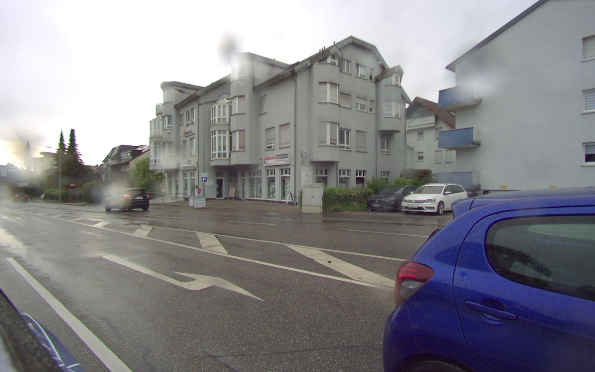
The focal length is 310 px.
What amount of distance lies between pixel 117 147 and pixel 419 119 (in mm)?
67816

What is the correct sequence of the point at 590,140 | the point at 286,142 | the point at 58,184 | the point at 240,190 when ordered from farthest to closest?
the point at 58,184 → the point at 240,190 → the point at 286,142 → the point at 590,140

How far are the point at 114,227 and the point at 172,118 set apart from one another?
74.0 feet

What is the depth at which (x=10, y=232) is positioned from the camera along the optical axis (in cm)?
1168

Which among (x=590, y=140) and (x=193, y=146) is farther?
(x=193, y=146)

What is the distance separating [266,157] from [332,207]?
9.84 meters

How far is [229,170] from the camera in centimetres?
3018

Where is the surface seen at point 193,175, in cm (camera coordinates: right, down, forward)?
(-974, -86, 3032)

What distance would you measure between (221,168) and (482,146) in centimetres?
2140

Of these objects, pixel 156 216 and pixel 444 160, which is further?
pixel 444 160

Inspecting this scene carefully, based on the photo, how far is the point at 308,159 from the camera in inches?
889

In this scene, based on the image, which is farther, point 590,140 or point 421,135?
point 421,135

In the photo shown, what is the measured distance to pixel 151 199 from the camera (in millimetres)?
21686

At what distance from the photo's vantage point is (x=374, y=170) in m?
27.2

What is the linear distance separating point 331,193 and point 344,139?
11.1 m

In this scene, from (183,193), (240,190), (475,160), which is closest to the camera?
(475,160)

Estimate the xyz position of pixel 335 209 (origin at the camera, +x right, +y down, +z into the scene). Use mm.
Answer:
(2237, 1237, 16371)

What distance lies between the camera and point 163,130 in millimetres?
33427

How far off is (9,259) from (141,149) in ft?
229

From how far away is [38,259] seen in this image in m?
6.87

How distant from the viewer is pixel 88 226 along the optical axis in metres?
13.1

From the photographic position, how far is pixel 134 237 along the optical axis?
31.5ft

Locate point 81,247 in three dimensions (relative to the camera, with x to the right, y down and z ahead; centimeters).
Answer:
(-552, 160, 810)
